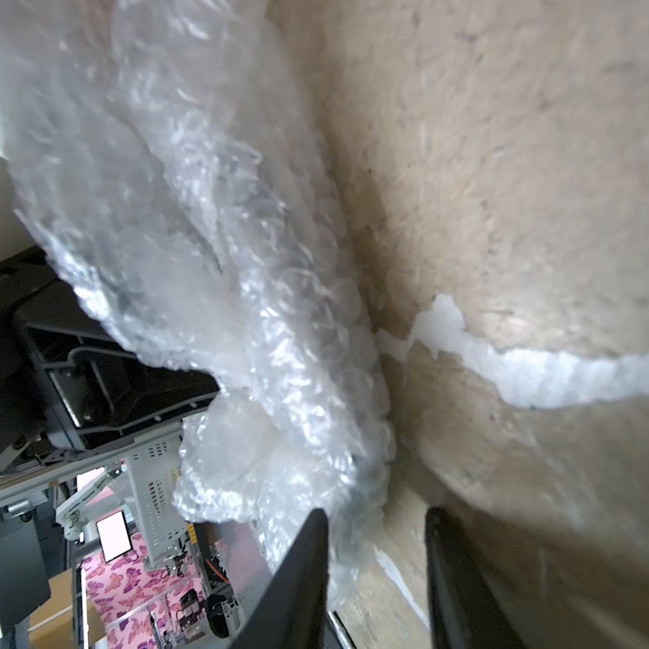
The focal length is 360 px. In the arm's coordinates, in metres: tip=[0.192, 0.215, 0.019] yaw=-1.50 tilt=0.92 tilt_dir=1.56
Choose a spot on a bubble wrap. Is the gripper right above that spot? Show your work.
Bubble wrap: at (179, 206)
Where the gripper would land: (375, 531)
Gap right in the picture ≈ -0.037 m
Gap up in the picture ≈ 0.075 m
Picture right, in the arm's axes = (cos(yaw), sin(yaw)) = (cos(-1.50), sin(-1.50)) = (0.071, -0.997)
Picture up, in the arm's axes = (-sin(yaw), cos(yaw)) = (0.997, 0.071)
Move = gap right · picture right + gap up · picture up = -0.037 · (0.071, -0.997) + 0.075 · (0.997, 0.071) = (0.072, 0.042) m
Goal = tip + move = (0.192, 0.215) + (0.072, 0.042) = (0.264, 0.257) m
Distance to move = √(0.072² + 0.042²) = 0.083 m
Lined up (within 0.02 m)? 0.083 ≥ 0.02, so no
